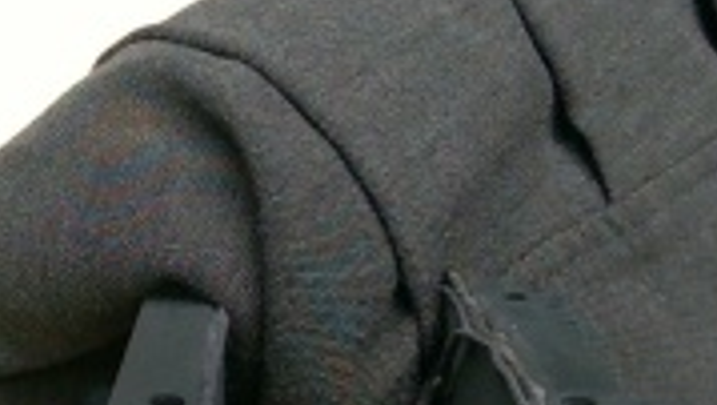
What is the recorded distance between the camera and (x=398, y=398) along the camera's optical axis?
0.329ft

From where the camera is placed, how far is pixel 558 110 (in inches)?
6.14

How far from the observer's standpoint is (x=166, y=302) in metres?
0.093

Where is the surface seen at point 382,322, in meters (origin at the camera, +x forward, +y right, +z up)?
(0.101, 0.003, -0.014)

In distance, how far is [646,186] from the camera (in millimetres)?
166

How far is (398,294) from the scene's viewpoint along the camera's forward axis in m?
0.104

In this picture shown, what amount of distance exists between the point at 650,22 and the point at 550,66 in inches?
1.49

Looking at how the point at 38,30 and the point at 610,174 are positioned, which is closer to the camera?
the point at 610,174

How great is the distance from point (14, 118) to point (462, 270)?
188mm

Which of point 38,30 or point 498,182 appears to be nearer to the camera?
point 498,182

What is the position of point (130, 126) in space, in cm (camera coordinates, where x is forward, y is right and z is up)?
(10.2, -2.7, 0.9)

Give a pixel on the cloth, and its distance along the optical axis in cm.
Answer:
(618, 62), 16.8 cm

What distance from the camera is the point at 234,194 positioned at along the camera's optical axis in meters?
0.098

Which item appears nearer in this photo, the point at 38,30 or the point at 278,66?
the point at 278,66

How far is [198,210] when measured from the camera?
97 millimetres

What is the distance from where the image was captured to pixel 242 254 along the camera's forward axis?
0.096m
